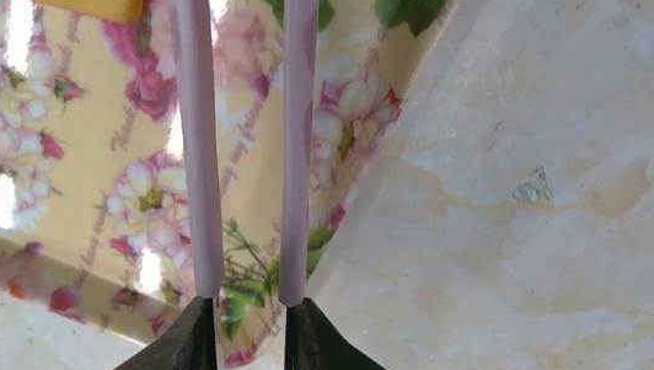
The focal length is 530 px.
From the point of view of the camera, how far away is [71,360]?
0.207 m

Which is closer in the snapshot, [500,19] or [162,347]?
[162,347]

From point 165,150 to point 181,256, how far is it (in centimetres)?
3.9

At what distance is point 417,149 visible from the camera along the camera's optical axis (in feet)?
0.539

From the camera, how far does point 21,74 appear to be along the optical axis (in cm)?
15.2

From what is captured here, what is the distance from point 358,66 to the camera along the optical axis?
151mm

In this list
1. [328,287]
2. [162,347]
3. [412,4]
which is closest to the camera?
[162,347]

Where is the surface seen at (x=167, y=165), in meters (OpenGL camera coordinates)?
(-0.050, 0.006, -0.164)

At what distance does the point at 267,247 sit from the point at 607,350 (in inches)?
4.98

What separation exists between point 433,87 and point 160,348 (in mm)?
104

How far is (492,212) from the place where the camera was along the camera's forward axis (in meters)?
0.173

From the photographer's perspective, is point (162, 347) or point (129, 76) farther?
point (129, 76)

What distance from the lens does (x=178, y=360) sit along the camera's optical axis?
0.090 meters

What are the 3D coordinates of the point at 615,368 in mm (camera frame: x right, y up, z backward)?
(103, -66, -197)

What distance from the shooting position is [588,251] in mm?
178

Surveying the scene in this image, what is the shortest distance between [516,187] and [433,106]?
3.7 cm

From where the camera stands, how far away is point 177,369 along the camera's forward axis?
0.284 ft

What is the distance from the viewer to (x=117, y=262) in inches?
7.11

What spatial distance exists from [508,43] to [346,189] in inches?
2.29

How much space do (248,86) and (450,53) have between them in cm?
5.6

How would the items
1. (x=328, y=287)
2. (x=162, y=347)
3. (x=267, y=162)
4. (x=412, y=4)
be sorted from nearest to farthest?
1. (x=162, y=347)
2. (x=412, y=4)
3. (x=267, y=162)
4. (x=328, y=287)

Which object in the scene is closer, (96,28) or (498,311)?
(96,28)

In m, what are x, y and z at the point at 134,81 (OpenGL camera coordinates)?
(-0.056, 0.030, -0.153)
